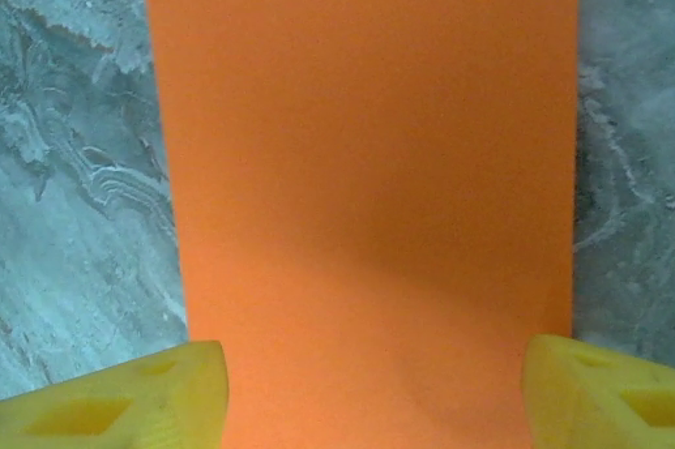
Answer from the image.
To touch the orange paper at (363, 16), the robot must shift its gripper 0 centimeters to the left, 6 centimeters up and 4 centimeters forward.
